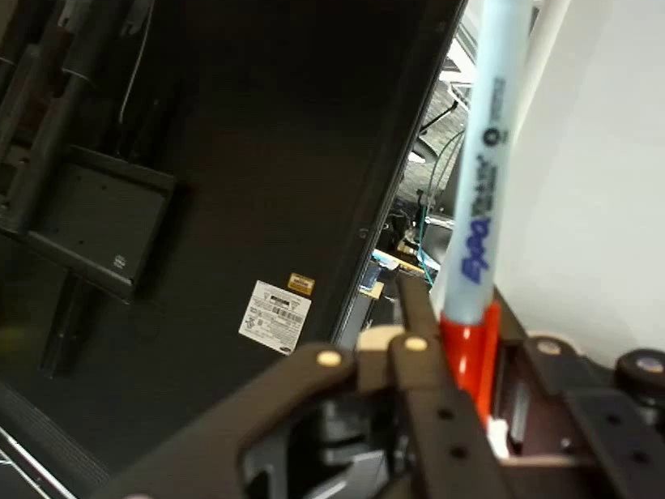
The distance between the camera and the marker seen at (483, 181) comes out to 0.13 m.
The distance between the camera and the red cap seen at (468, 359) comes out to 0.14 m.
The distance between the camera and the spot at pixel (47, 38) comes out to 1.06 m.
